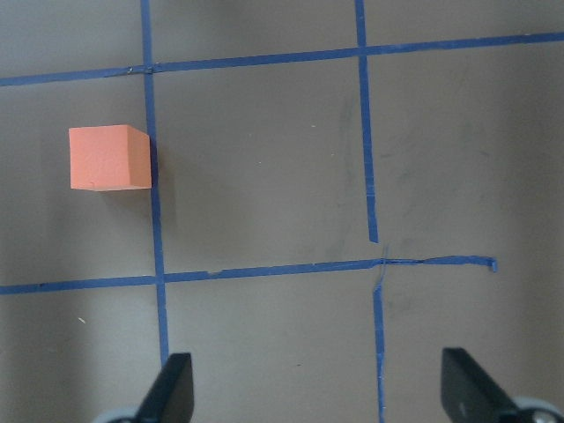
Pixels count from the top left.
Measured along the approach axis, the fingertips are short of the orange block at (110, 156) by 25.6 centimetres.
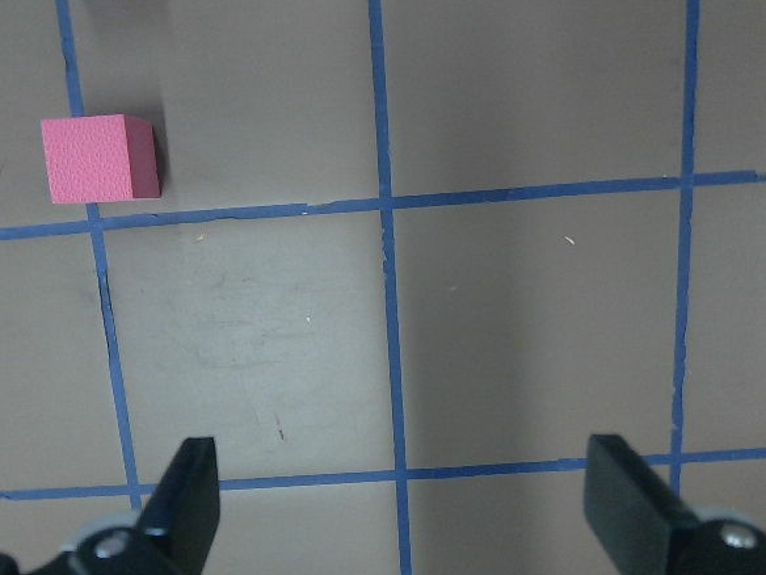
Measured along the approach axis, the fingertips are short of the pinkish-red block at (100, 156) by 29.5 centimetres.
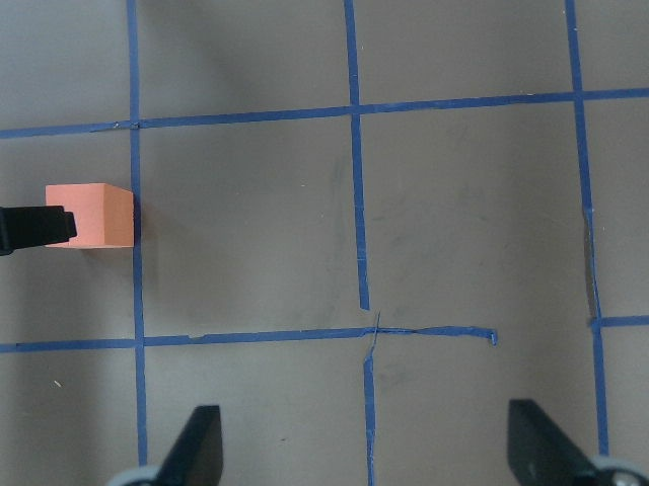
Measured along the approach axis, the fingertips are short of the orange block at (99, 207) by 30.2 centimetres.
